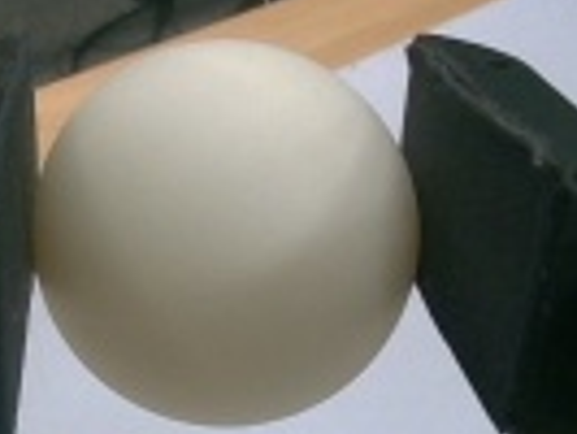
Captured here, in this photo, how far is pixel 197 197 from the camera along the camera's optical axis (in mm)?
101

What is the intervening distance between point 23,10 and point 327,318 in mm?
1861

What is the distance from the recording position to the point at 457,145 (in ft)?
0.34

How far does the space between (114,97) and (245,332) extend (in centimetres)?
3.1

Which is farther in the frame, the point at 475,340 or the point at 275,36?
the point at 275,36

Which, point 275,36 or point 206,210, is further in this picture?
point 275,36

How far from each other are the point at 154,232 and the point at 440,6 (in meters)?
0.61

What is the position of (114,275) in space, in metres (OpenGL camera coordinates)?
(-0.019, -0.006, -0.101)

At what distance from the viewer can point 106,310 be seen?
0.10 meters

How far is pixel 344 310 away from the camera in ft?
0.35

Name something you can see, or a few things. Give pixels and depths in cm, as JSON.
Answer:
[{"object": "smooth cream-white ball", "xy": [223, 227], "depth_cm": 10.1}]

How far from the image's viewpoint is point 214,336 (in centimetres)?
10.2

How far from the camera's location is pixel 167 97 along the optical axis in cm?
10.6

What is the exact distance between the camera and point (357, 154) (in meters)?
0.11

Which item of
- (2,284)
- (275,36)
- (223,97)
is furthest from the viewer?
(275,36)

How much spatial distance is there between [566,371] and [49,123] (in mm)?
466

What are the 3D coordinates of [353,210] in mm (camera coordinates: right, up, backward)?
(7, 1, -106)

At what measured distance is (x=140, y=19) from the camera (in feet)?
6.05
